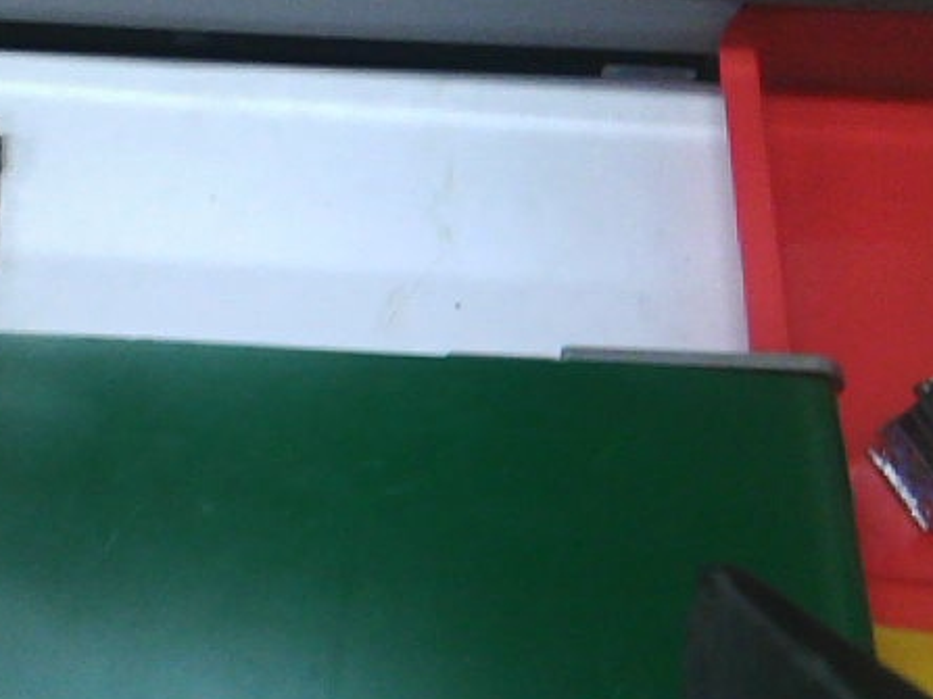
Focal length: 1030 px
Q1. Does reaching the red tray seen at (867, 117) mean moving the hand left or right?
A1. right

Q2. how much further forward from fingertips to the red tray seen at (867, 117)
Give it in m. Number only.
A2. 0.328

